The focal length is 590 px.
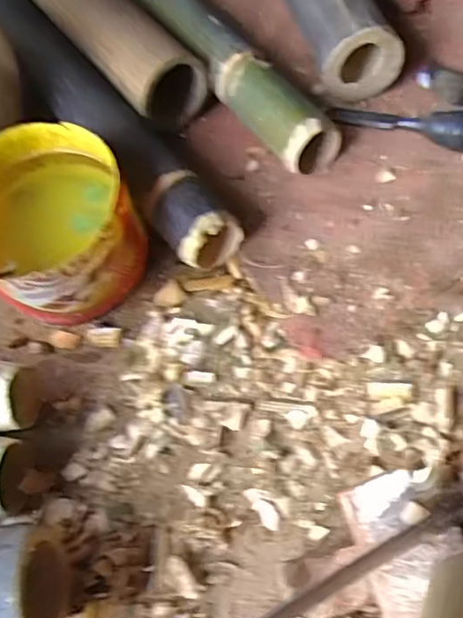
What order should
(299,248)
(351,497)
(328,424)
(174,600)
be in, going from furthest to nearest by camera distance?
(299,248) → (328,424) → (174,600) → (351,497)

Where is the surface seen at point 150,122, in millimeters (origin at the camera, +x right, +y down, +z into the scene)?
(-79, -184, 598)

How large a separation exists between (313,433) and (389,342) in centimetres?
10.4

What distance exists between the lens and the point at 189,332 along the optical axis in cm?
53.6

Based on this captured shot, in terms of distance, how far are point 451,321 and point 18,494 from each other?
1.256ft

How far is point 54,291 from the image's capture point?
19.60 inches

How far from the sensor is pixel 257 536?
1.482 feet

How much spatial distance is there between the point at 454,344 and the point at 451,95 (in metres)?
0.275

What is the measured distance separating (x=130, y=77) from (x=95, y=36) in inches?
2.66

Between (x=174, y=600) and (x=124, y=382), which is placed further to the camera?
(x=124, y=382)

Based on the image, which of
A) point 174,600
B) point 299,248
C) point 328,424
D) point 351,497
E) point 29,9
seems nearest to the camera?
point 351,497

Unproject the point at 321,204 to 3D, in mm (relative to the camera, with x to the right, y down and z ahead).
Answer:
(88, -101, 568)

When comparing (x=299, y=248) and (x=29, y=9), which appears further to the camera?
(x=29, y=9)

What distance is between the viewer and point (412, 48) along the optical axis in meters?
0.630

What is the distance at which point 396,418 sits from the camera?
0.476 meters

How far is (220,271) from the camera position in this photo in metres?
0.560

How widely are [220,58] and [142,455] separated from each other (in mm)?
390

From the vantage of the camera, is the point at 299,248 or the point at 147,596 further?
the point at 299,248

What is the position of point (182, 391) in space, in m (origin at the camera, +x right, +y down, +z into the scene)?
(-0.041, 0.070, 0.506)

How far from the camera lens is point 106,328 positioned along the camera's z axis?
1.788 ft

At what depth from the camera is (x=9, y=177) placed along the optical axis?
56.6cm

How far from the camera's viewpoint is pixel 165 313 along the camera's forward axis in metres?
0.547
